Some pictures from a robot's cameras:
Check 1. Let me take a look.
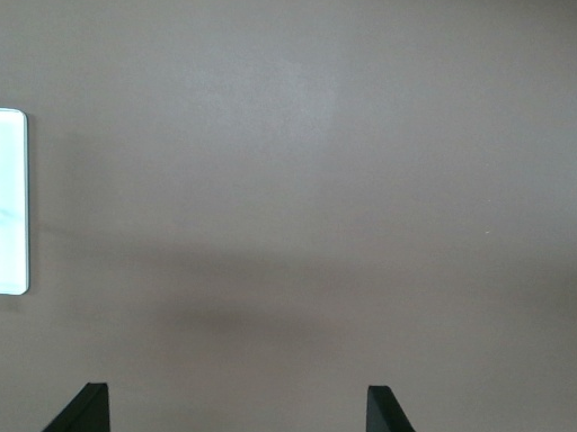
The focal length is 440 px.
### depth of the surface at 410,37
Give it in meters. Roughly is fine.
0.54 m

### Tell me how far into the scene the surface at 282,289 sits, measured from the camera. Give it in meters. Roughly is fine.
0.58 m

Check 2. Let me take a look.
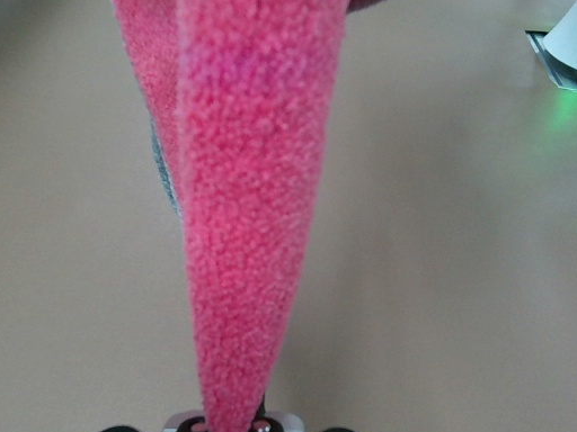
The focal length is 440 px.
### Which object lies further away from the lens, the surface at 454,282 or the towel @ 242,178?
The surface at 454,282

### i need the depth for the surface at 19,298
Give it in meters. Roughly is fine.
0.35 m

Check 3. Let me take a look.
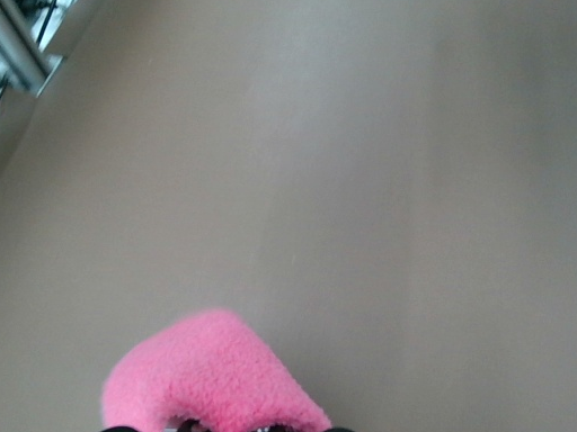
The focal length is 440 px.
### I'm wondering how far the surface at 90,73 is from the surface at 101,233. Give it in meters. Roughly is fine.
0.24 m

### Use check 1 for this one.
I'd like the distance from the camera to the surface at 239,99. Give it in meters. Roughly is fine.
0.54 m

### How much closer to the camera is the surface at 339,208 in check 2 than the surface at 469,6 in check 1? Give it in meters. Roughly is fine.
0.07 m

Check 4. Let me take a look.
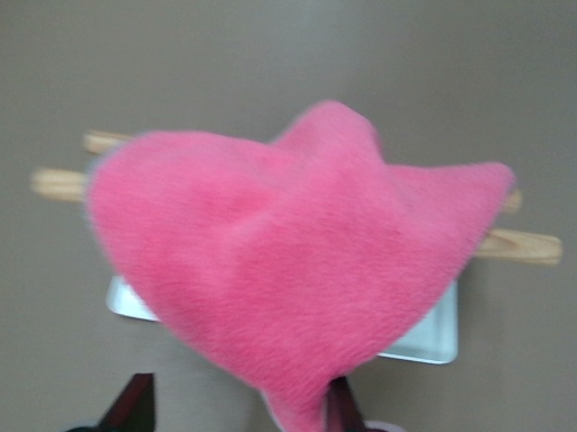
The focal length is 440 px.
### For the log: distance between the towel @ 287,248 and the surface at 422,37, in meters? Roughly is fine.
0.34 m

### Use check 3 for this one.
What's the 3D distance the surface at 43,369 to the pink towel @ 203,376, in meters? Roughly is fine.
0.31 m

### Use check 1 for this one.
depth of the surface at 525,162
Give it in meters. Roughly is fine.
0.57 m

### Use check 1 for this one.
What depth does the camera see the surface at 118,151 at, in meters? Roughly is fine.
0.54 m

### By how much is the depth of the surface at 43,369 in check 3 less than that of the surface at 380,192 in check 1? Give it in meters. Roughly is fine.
0.19 m

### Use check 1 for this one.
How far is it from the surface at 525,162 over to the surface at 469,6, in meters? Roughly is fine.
0.21 m

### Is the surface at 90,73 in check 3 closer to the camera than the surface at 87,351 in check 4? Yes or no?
No

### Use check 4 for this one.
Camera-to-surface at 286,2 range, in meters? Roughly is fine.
0.43 m

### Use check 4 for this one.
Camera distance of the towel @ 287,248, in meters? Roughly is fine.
0.15 m

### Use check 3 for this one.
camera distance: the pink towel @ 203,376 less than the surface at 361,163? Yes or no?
Yes

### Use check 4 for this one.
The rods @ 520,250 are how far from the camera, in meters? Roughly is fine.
0.19 m

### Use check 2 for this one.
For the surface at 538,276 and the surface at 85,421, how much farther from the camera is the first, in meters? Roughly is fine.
0.15 m

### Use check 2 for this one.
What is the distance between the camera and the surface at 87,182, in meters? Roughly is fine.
0.44 m

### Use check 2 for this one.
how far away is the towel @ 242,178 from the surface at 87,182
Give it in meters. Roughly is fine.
0.40 m

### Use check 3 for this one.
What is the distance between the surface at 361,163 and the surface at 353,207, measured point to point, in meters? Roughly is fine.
0.06 m

